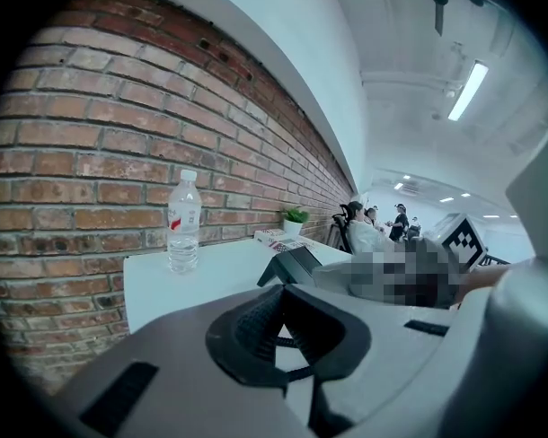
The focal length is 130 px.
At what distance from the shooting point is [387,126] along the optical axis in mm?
2071

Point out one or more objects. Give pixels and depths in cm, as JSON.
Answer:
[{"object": "telephone", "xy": [288, 266], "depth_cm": 25.3}]

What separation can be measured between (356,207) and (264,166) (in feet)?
3.771

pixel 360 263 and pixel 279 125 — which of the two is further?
pixel 279 125

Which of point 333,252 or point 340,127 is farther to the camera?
point 340,127

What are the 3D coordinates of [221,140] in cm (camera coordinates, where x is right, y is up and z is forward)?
(-16.8, 24.8, 38.3)

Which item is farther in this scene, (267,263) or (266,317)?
(267,263)

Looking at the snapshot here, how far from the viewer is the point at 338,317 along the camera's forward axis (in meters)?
0.054

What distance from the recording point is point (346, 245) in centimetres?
114.0

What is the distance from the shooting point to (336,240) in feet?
6.031

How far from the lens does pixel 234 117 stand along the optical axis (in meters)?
0.384

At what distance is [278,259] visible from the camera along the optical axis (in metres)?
0.255

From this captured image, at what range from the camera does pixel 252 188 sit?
543 mm

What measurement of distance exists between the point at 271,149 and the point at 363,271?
1.865 feet

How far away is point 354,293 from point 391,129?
3.716 meters

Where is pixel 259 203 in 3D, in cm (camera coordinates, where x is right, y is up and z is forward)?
(-6.5, 6.9, 59.4)

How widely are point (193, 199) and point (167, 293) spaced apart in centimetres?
19.2

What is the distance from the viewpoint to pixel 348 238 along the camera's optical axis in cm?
113.8
